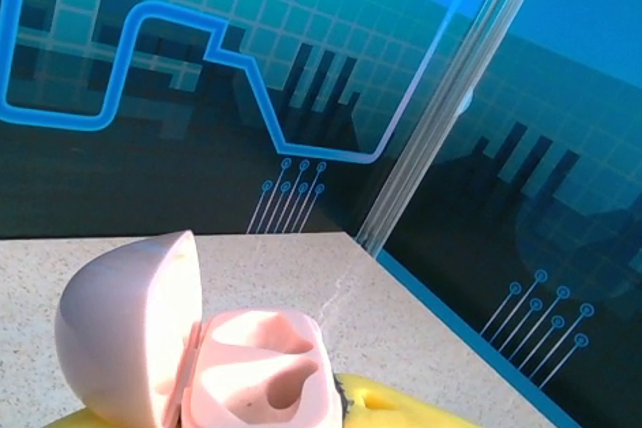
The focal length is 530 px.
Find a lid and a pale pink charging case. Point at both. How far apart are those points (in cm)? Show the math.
Lid: pixel (130, 307), depth ≈ 6.6 cm
Pale pink charging case: pixel (246, 379), depth ≈ 7.4 cm
Offset in the image plane ≈ 1.8 cm
Depth offset = 7.4 - 6.6 = 0.8 cm
Distance = √(offset in the image plane² + depth offset²) = √(1.8² + 0.8²) = 2.0 cm
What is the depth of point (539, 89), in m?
0.771
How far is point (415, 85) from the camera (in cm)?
83.8
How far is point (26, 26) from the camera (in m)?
0.491
